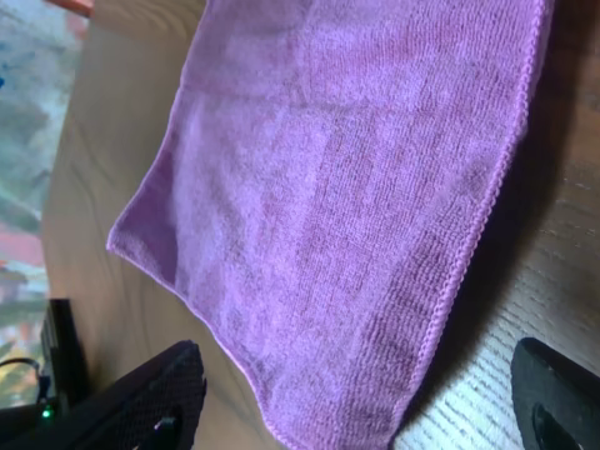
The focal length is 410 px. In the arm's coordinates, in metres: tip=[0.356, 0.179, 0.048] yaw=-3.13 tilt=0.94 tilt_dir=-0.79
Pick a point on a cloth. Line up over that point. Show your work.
Cloth: at (344, 188)
Going straight down, the gripper lands at: (478, 350)
Offset right in the picture: about -0.063 m
Offset up in the picture: about 0.069 m
Picture right, in the arm's axes = (cos(yaw), sin(yaw)) = (cos(-3.13), sin(-3.13)) = (-1.000, -0.012)
Picture up, in the arm's axes = (-sin(yaw), cos(yaw)) = (0.012, -1.000)
Move = offset right * picture right + offset up * picture up = -0.063 * (-1.000, -0.012) + 0.069 * (0.012, -1.000) = (0.064, -0.068) m
Target = tip + move = (0.356, 0.179) + (0.064, -0.068) = (0.420, 0.111) m
Distance to move = sqrt(0.064^2 + (-0.068)^2) = 0.093 m
Lined up before moving (within 0.02 m)? 0.093 >= 0.02, so no
